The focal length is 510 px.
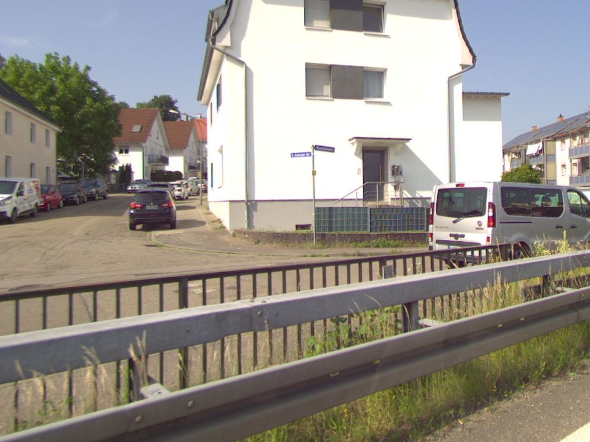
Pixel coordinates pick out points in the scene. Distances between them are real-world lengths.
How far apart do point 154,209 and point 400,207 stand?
9706mm

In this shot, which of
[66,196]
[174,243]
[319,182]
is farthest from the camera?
[66,196]

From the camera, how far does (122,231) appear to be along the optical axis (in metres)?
20.2

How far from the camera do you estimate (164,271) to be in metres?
11.9

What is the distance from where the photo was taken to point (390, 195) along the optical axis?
2133 centimetres

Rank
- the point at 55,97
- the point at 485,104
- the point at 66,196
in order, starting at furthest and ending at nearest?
the point at 55,97, the point at 485,104, the point at 66,196

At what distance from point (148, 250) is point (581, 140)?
154ft

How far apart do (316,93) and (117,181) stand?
49.1m

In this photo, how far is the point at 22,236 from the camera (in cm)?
1858

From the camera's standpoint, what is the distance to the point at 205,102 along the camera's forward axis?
30.8 m

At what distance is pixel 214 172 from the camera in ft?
85.0

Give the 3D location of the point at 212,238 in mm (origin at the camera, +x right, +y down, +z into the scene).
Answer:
(-2855, 574, 17998)

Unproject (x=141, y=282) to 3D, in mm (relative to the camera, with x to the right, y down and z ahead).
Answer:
(-3038, 1172, 10480)

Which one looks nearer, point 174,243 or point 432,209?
point 432,209

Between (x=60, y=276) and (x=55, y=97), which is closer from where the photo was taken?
(x=60, y=276)

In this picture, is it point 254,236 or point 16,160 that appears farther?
point 16,160

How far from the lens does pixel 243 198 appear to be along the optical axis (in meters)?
19.8

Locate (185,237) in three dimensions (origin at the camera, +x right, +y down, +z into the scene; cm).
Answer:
(-388, 55, 1847)

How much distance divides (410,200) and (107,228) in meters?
12.5

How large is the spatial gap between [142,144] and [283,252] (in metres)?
60.2

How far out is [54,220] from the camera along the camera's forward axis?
24.5 metres

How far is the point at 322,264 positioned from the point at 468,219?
13.2 ft

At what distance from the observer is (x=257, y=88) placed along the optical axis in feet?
64.9
